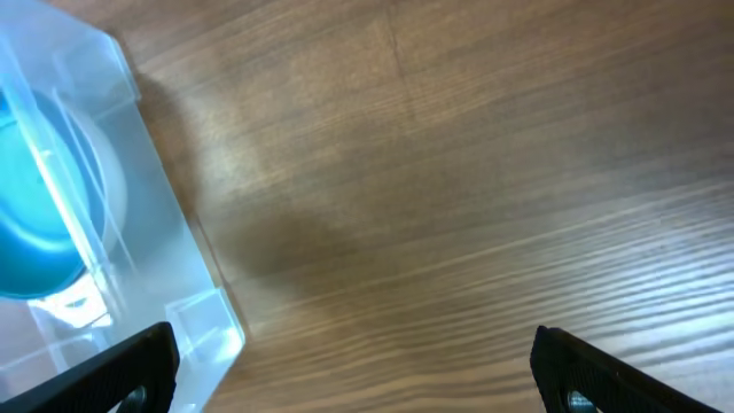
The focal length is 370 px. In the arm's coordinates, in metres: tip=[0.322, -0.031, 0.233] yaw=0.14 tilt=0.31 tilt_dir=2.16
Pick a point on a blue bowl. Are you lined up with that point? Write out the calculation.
Blue bowl: at (41, 265)
Spot straight below the gripper: (403, 204)
Offset right in the image ≈ -0.361 m
Offset up in the image ≈ -0.067 m
Image right, in the arm's axes = (cos(yaw), sin(yaw)) = (cos(0.14), sin(0.14)) = (0.990, 0.140)
Image up, in the arm's axes = (-sin(yaw), cos(yaw)) = (-0.140, 0.990)
Move = offset right · image right + offset up · image up = -0.361 · (0.990, 0.140) + (-0.067) · (-0.140, 0.990) = (-0.348, -0.117) m
Goal = tip + move = (0.322, -0.031) + (-0.348, -0.117) = (-0.026, -0.148) m
Length of the move = √((-0.348)² + (-0.117)²) = 0.367 m
Lined up (within 0.02 m)? 0.367 ≥ 0.02, so no
